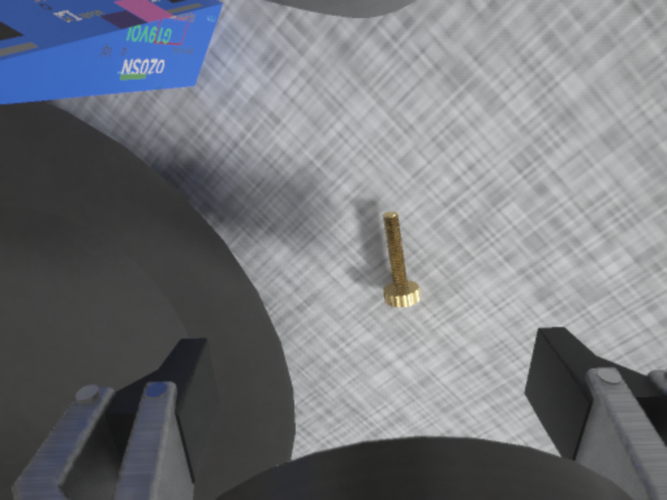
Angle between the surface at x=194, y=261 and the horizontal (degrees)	24
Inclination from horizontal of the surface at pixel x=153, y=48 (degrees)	90
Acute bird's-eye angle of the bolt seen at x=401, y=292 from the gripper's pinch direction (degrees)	81
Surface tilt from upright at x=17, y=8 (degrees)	14
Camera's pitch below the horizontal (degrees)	65
